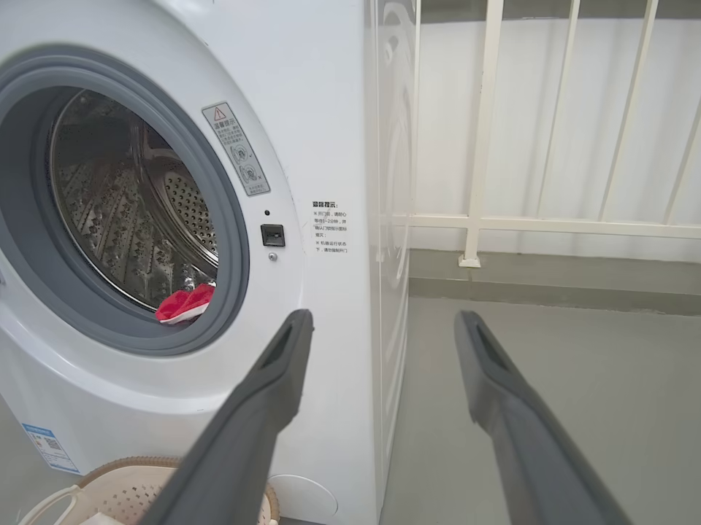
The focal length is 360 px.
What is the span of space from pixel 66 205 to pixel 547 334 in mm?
1104

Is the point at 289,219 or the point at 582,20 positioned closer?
the point at 289,219

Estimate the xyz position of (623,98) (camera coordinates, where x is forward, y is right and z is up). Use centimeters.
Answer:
(106.3, 83.4, 50.5)

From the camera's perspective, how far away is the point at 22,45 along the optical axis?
1.136ft

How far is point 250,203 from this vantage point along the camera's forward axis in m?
0.353

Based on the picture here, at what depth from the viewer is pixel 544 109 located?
113.7 cm

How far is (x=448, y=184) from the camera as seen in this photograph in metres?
1.282

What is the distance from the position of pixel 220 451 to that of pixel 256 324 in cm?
35.9

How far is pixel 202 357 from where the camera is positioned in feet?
1.475

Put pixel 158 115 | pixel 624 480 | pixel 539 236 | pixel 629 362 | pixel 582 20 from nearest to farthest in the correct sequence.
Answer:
pixel 158 115, pixel 624 480, pixel 629 362, pixel 582 20, pixel 539 236

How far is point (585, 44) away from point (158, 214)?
1269 millimetres

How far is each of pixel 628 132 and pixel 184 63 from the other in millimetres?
1243

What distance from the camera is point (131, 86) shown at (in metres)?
0.334

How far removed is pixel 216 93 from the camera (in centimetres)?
31.9

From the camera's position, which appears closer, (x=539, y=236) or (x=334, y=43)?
(x=334, y=43)

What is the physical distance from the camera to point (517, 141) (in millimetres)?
1193

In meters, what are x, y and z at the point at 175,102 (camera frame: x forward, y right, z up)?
(0.334, -0.155, 0.142)

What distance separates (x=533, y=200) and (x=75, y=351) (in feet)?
4.279

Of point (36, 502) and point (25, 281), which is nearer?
point (25, 281)

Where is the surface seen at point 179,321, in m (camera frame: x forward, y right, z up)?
(0.475, -0.225, -0.079)

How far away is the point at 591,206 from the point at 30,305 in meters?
1.460

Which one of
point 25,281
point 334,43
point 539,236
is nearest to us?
point 334,43

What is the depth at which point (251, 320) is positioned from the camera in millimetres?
408
